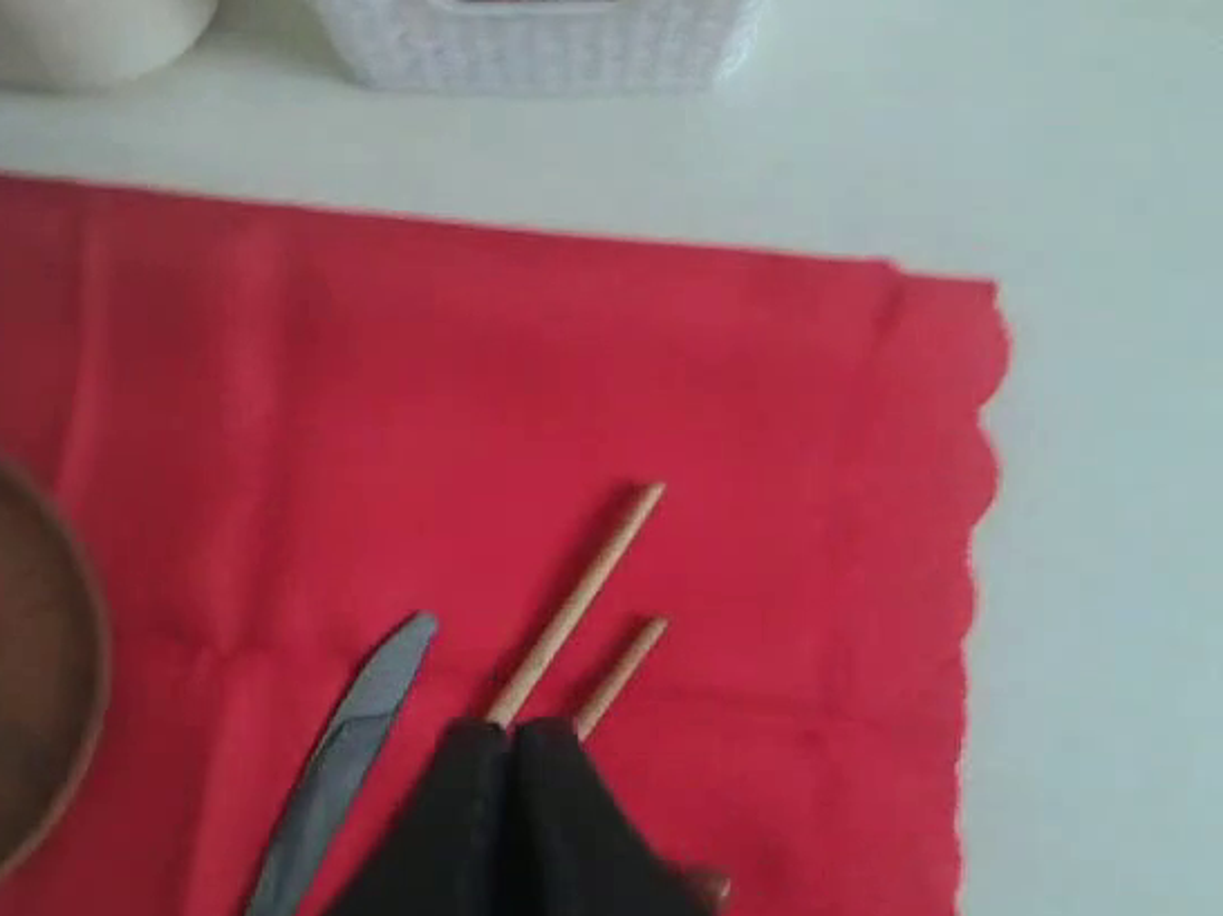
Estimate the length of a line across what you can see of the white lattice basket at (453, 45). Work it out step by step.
Real span ≈ 12.2 cm
Opposite edges: (337, 47), (747, 47)
Span in the image = 747 - 337 = 410 px
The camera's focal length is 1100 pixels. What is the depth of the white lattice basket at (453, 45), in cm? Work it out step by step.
Depth = focal length * real span / span in the image = 1100 * 12.2 / 410 = 32.7 cm
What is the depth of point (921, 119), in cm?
34.3
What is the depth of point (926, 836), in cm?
30.0
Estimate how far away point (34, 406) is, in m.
0.334
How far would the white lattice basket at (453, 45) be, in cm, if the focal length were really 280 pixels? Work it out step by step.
Depth = focal length * real span / span in the image = 280 * 12.2 / 410 = 8.3 cm
